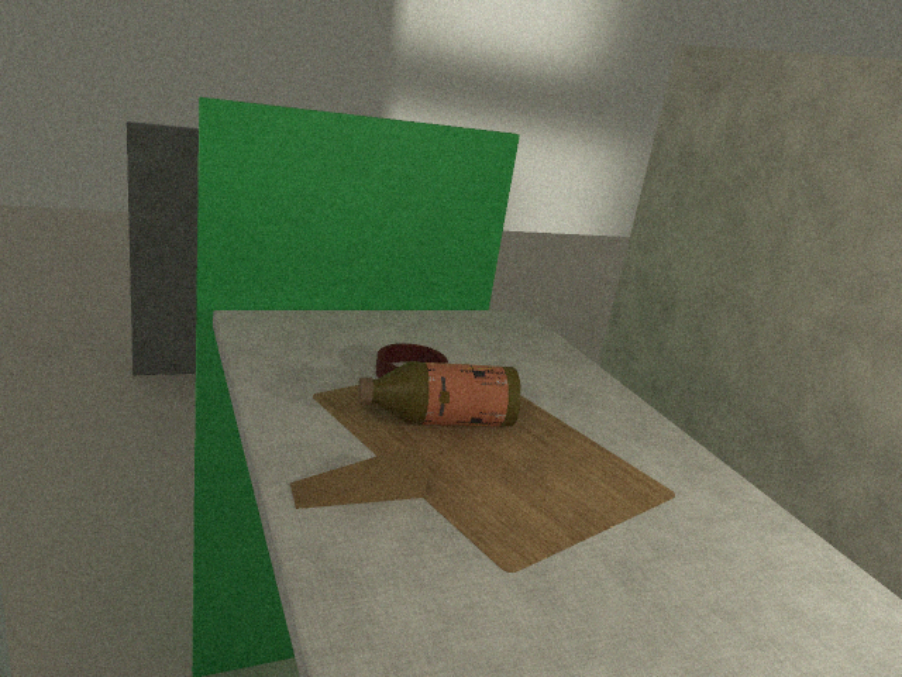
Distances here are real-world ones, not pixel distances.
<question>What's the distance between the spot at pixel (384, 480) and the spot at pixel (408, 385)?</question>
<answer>139 millimeters</answer>
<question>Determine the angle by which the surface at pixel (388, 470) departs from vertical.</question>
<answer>74 degrees</answer>
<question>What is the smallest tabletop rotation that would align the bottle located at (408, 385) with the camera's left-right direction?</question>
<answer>12 degrees</answer>
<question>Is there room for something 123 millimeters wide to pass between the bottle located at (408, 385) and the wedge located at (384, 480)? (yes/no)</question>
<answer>No</answer>
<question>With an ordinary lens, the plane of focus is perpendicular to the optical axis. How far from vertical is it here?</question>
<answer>22 degrees</answer>
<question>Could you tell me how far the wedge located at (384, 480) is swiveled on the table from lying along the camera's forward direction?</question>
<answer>67 degrees</answer>
